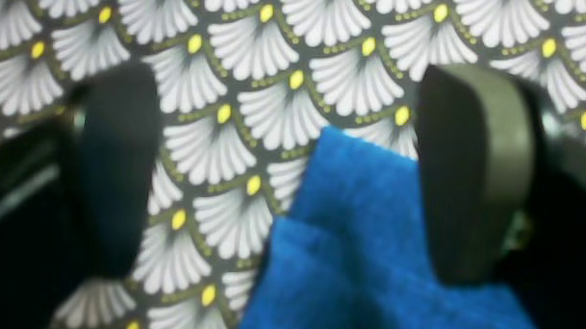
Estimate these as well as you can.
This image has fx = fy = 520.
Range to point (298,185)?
Its depth is about 18cm.
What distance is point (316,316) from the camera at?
Approximately 17cm.
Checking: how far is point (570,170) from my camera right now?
It's about 8cm away.
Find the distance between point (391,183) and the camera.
I'd say 17cm.
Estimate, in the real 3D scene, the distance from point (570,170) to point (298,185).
Straight line: 11cm.
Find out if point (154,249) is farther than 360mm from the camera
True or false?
false
